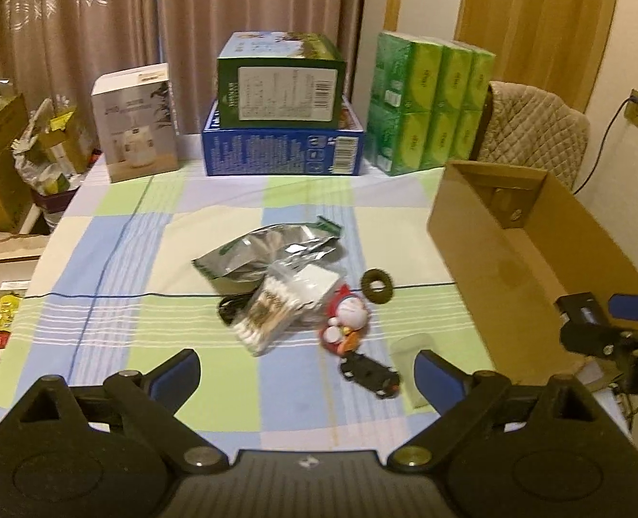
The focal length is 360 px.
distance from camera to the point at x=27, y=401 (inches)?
The depth is 2.5 inches.
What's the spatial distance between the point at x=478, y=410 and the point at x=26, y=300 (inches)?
It comes to 21.1 inches.
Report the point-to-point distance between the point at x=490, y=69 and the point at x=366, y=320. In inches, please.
Approximately 22.9 inches.
